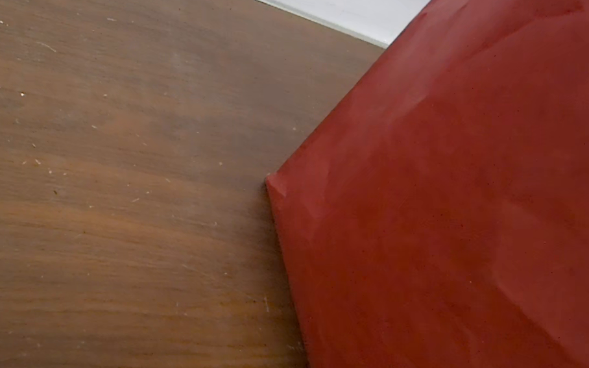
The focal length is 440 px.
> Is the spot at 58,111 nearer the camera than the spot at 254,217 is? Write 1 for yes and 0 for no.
1
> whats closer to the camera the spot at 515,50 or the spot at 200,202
The spot at 515,50
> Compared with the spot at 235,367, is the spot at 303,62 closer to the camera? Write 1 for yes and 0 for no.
0
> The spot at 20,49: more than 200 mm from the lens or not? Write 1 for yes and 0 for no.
1
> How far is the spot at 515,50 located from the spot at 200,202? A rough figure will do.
Around 169 mm
